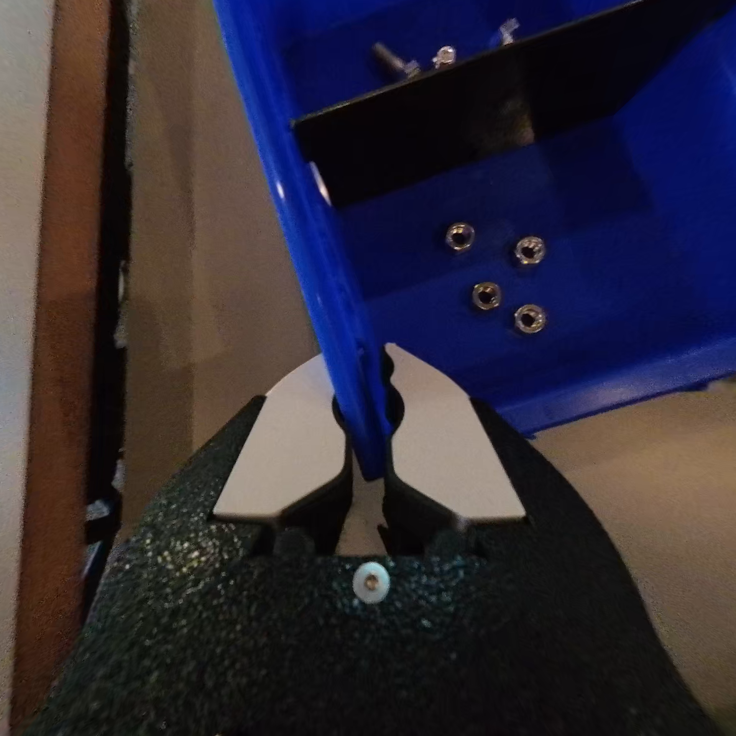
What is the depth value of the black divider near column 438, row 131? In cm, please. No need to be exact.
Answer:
15 cm
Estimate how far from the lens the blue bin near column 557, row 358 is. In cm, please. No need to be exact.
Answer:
18 cm
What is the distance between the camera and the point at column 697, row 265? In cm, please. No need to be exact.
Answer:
17 cm
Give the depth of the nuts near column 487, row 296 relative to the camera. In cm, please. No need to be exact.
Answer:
18 cm
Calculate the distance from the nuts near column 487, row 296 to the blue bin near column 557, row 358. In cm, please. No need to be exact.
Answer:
5 cm
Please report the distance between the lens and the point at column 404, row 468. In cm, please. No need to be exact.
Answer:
7 cm
